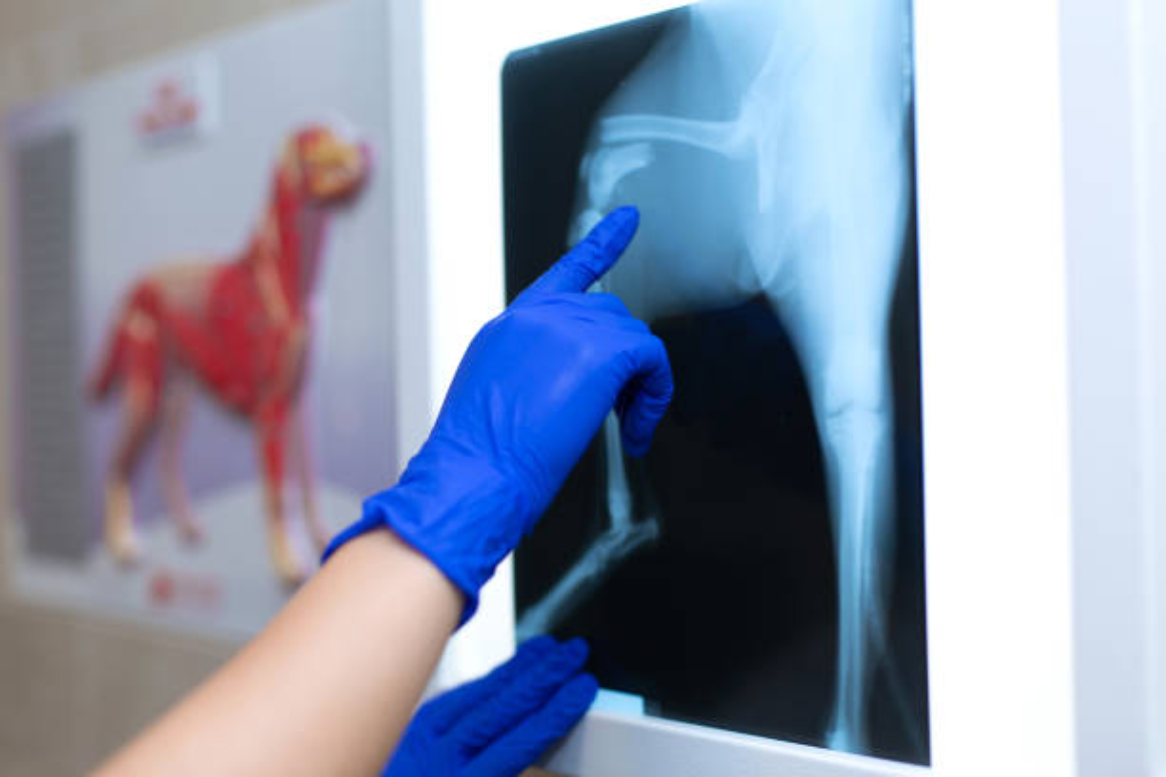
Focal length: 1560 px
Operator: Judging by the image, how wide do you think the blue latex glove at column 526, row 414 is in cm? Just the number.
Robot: 10.2
